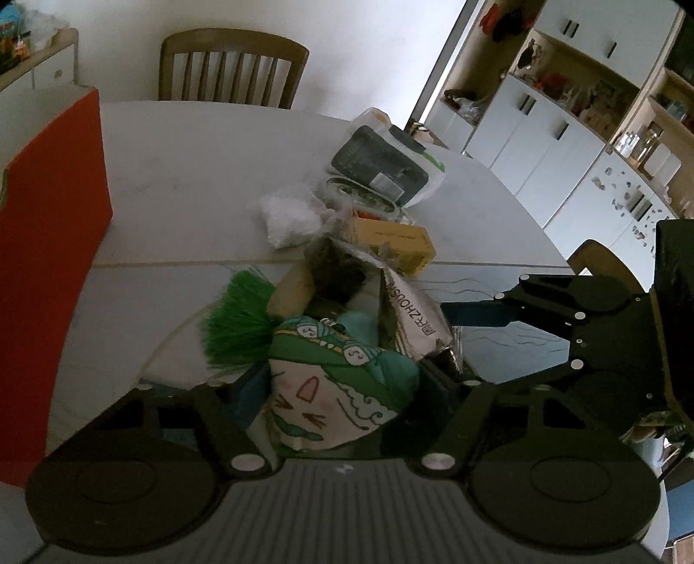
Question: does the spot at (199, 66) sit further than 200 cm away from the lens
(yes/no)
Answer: no

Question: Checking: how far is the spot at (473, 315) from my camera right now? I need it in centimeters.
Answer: about 20.2 cm

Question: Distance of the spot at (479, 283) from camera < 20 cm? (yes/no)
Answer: no

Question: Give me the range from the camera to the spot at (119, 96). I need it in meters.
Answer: about 0.726 m

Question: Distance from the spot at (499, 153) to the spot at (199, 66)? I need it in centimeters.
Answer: about 208.1 cm

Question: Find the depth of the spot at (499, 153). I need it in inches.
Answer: about 80.5 in

